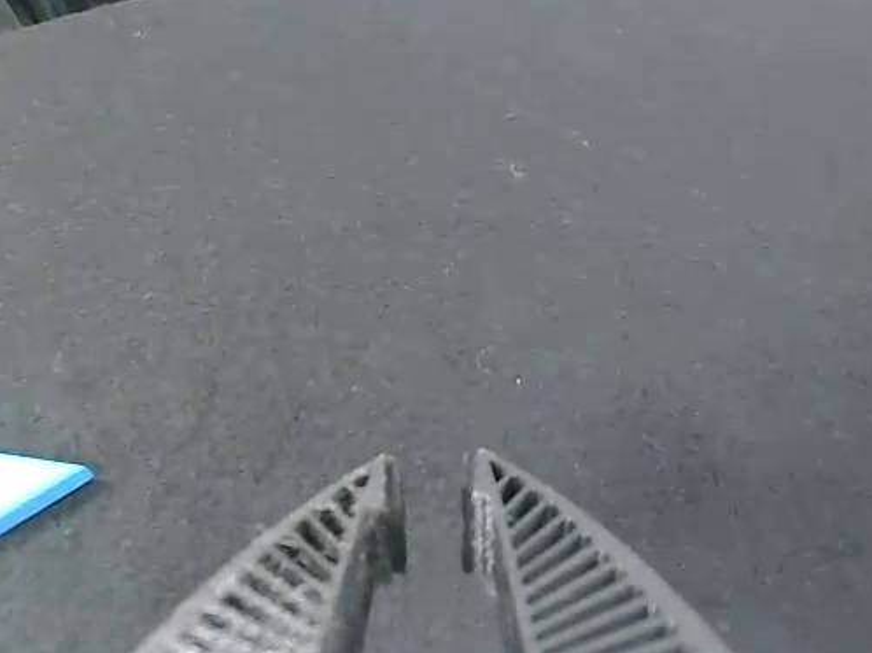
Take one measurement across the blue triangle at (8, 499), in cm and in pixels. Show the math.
Real size ≈ 2.3 cm
Endpoints: (4, 534), (15, 453)
Size in the image = √((15 − 4)² + (534 − 453)²) = 82 px
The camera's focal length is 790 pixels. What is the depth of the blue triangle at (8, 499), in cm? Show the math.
Depth = focal length × real size ÷ size in the image = 790 × 2.3 ÷ 82 = 22.2 cm
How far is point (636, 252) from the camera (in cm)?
25.2
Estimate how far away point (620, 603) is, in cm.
9.9
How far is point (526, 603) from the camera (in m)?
0.10
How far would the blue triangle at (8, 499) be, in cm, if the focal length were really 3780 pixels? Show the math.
Depth = focal length × real size ÷ size in the image = 3780 × 2.3 ÷ 82 = 106.0 cm
